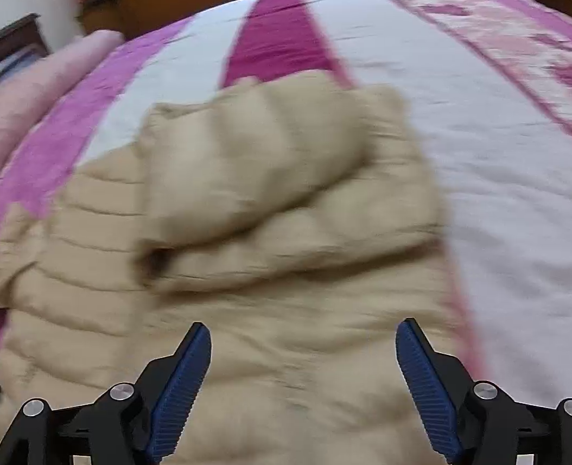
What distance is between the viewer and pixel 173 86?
0.57m

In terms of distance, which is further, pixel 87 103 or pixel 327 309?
pixel 87 103

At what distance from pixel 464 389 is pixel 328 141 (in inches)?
6.97

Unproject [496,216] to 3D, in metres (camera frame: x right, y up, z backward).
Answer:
(0.157, 0.014, -0.212)

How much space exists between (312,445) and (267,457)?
0.079ft

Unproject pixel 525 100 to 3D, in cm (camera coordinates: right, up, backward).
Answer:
(27.8, 16.0, -29.1)

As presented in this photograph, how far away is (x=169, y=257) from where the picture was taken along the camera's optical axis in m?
0.21

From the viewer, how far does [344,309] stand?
0.19 m

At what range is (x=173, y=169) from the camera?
22.3 cm

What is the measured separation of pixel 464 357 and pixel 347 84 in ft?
1.15

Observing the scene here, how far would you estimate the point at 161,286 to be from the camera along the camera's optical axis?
0.705 ft

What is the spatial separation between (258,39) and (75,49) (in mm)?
1034

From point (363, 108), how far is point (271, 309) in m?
0.17

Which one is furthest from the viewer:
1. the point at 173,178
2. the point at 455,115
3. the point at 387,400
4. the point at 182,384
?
the point at 455,115

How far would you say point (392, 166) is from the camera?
8.53 inches

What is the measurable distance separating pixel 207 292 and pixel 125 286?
0.302ft

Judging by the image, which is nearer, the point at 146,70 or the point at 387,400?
the point at 387,400

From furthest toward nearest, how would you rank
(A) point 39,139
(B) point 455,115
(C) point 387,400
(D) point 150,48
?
(D) point 150,48 → (A) point 39,139 → (B) point 455,115 → (C) point 387,400

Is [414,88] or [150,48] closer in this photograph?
[414,88]

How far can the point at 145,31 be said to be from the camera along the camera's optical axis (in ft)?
5.98

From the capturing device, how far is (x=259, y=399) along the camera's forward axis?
16.3 cm

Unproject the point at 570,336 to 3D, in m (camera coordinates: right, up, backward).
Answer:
(0.176, -0.063, -0.140)

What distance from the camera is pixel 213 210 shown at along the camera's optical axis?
0.676 feet
